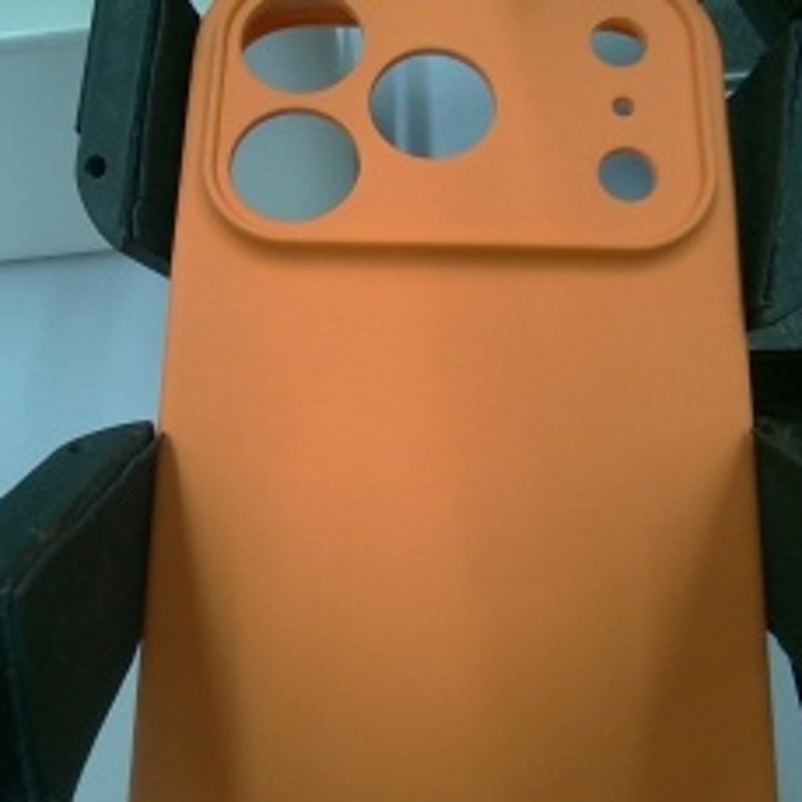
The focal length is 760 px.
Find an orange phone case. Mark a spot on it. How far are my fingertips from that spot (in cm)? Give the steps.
Where the fingertips would meet: at (436, 470), depth ≈ 11.4 cm
Orange phone case: at (457, 660), depth ≈ 8.1 cm
Ahead = object depth − fingertip depth = 8.1 − 11.4 = -3.3 cm
Right of the fingertips ≈ -0.1 cm
Down from the fingertips ≈ 1.8 cm
Total distance = √(ahead² + right² + down²) = √((-3.3)² + (-0.1)² + 1.8²) = 3.8 cm
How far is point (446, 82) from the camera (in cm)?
31.1
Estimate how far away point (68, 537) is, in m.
0.07
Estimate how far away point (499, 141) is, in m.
0.09
